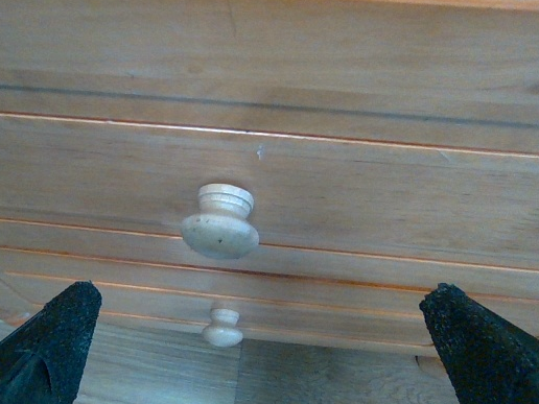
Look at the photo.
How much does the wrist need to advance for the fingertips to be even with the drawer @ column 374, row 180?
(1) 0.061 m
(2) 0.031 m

2

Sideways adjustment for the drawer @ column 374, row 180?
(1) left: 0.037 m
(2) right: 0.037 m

2

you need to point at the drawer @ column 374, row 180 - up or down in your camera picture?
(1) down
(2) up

2

